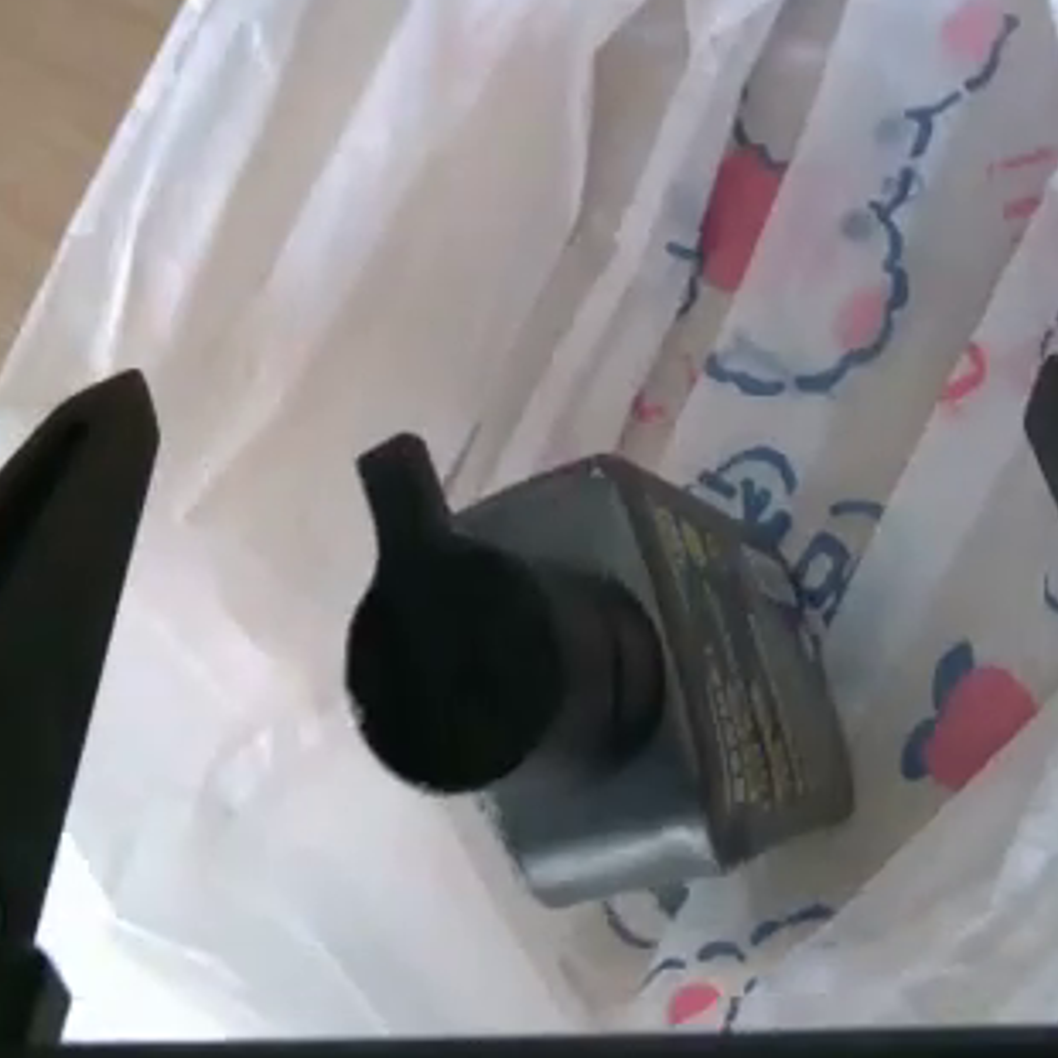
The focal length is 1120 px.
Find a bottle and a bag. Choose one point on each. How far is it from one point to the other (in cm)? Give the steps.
Bottle: pixel (585, 674), depth: about 13.3 cm
Bag: pixel (660, 155), depth: about 28.4 cm
Gap in the image plane: about 10.8 cm
Depth gap = 28.4 - 13.3 = 15.1 cm
Straight-line distance = sqrt(gap in the image plane^2 + depth gap^2) = sqrt(10.8^2 + 15.1^2) = 18.6 cm
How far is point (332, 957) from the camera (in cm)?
19.1
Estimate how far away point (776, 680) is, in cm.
19.5
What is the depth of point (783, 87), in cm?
27.4
